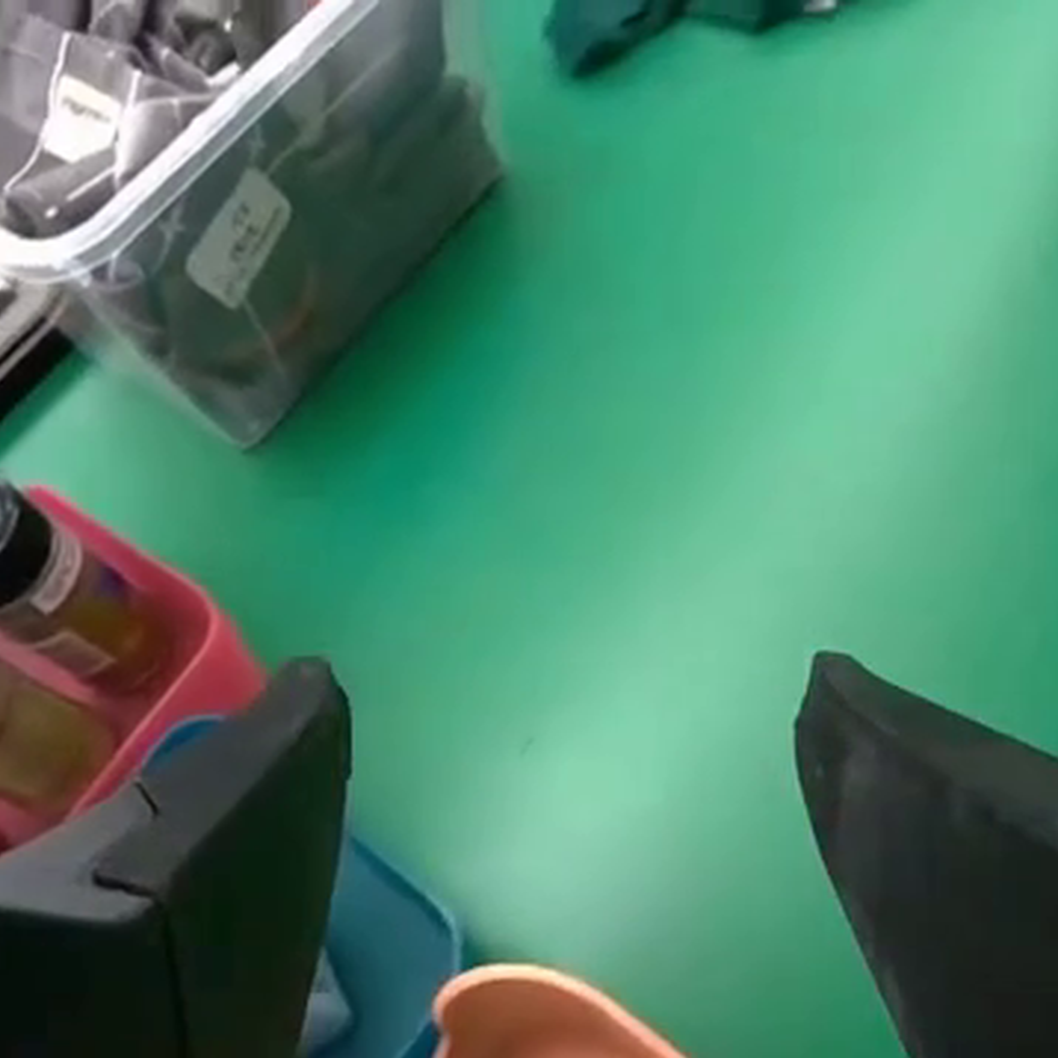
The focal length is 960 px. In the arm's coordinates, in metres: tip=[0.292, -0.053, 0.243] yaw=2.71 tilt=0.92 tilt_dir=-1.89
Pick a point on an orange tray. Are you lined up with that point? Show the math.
Orange tray: pixel (533, 1018)
Spot straight below the gripper: (627, 988)
Offset right in the image ≈ -0.025 m
Offset up in the image ≈ -0.014 m
Image right, in the arm's axes = (cos(yaw), sin(yaw)) = (cos(2.71), sin(2.71)) = (-0.908, 0.418)
Image up, in the arm's axes = (-sin(yaw), cos(yaw)) = (-0.418, -0.908)
Move = offset right · image right + offset up · image up = -0.025 · (-0.908, 0.418) + (-0.014) · (-0.418, -0.908) = (0.029, 0.002) m
Goal = tip + move = (0.292, -0.053) + (0.029, 0.002) = (0.321, -0.051) m
Distance to move = √(0.029² + 0.002²) = 0.029 m
Lined up (within 0.02 m)? 0.029 ≥ 0.02, so no
